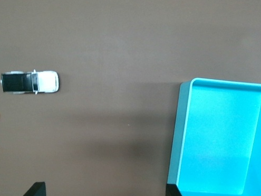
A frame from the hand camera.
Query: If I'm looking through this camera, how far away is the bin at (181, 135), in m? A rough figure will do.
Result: Around 0.46 m.
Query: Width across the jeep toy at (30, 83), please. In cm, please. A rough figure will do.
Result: Around 5 cm.
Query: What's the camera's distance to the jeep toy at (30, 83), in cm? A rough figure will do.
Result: Around 49 cm.
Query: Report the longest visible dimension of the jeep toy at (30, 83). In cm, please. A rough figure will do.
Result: Around 14 cm.
